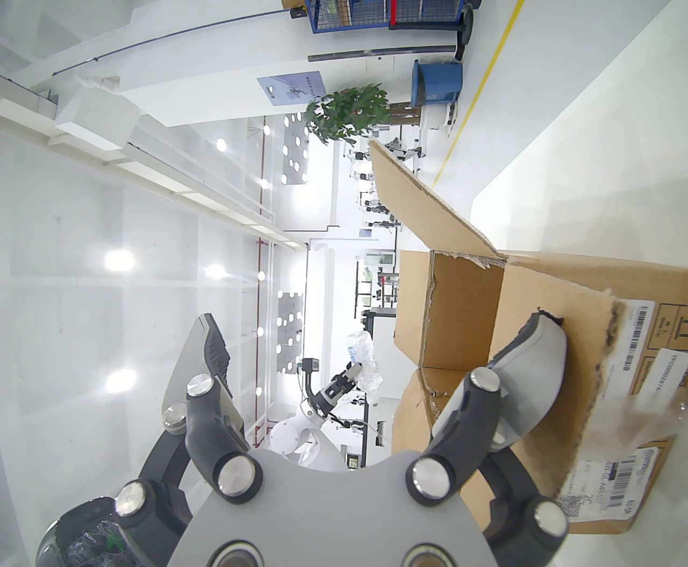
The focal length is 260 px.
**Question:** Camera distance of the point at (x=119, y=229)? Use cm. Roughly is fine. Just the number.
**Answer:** 338

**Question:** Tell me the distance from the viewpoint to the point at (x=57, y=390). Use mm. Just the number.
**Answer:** 2755

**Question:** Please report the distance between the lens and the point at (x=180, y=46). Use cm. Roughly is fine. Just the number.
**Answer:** 232

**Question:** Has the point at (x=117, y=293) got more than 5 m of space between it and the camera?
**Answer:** No

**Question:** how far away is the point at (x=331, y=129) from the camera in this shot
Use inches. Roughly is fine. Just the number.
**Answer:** 97

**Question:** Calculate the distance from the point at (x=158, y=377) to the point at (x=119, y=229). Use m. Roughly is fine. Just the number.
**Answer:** 2.18

